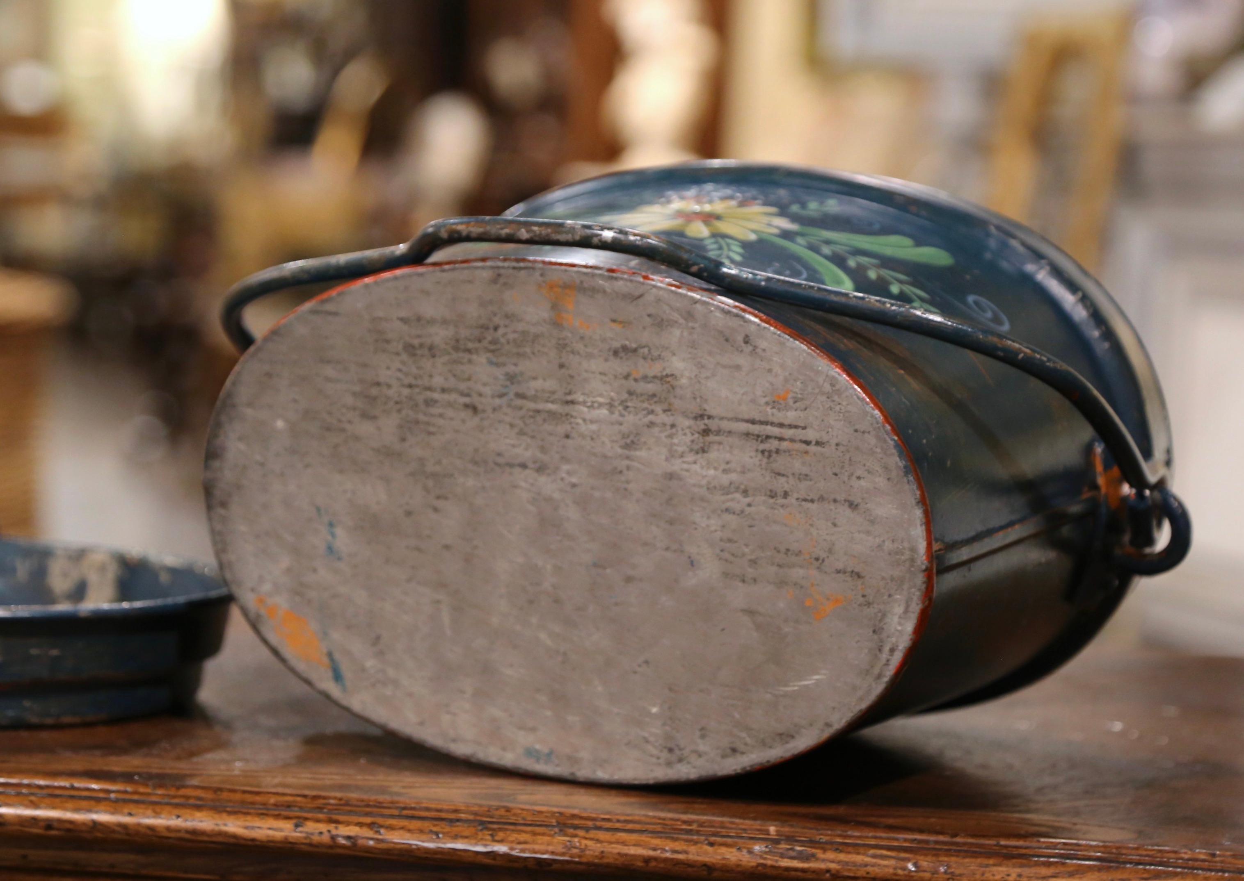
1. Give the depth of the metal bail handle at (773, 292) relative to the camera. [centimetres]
65.2 centimetres
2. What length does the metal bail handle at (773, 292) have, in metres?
0.298 metres
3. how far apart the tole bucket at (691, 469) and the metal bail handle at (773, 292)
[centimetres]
5.9 centimetres
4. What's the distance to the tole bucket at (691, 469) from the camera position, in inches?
25.9 inches
